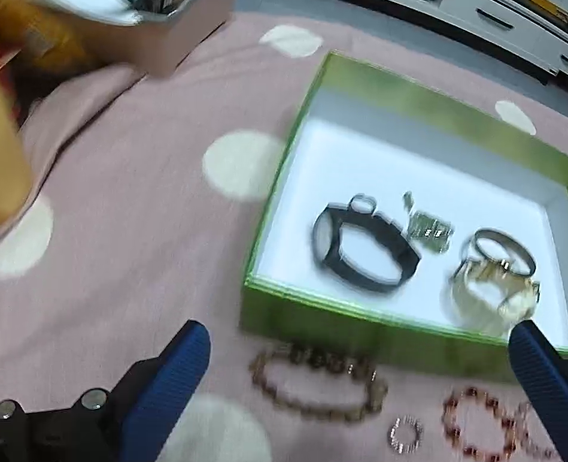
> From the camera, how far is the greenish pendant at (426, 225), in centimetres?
26.9 cm.
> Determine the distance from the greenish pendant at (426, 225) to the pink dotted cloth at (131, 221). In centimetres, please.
21.6 cm.
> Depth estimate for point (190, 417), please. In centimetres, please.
17.7 cm.
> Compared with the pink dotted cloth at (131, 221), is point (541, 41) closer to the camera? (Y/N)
N.
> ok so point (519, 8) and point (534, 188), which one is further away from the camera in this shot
Point (519, 8).
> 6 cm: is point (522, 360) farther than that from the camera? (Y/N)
Y.
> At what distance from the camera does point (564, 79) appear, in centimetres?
166.1 cm.
